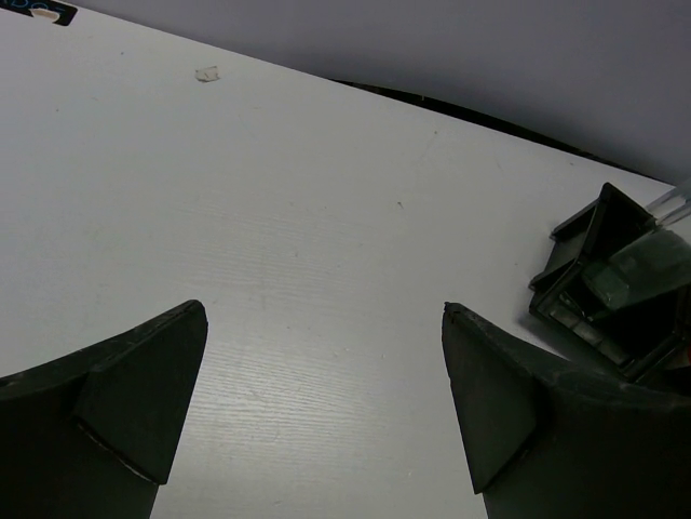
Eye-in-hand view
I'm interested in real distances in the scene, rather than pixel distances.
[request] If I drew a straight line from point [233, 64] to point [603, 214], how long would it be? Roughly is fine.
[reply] 0.45 metres.
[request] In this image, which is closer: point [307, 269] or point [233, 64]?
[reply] Point [307, 269].
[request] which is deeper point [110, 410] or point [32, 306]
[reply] Point [32, 306].
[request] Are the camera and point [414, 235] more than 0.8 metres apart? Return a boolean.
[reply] False
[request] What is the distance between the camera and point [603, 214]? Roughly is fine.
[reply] 0.45 metres.
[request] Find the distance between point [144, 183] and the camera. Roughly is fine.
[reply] 0.40 metres.
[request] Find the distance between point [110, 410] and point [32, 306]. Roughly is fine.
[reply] 0.31 metres.
